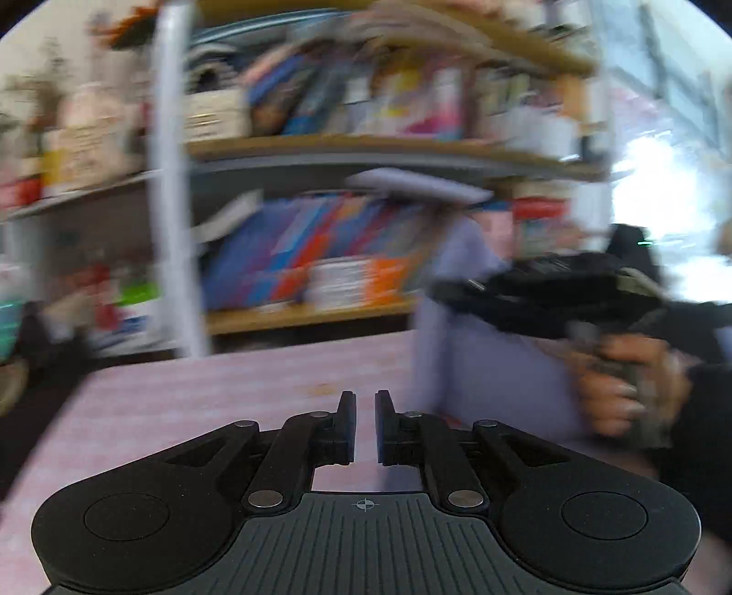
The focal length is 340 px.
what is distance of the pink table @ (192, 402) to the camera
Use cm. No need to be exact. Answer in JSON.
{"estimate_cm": 34}
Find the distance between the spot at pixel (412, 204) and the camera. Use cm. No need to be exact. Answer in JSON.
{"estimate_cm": 64}
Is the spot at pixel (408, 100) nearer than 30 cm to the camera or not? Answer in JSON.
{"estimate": false}
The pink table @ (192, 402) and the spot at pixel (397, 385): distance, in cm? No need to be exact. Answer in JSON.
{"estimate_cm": 24}
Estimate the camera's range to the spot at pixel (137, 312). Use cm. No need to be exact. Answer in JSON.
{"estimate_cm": 53}
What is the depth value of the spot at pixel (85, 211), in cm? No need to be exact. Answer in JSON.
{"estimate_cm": 58}
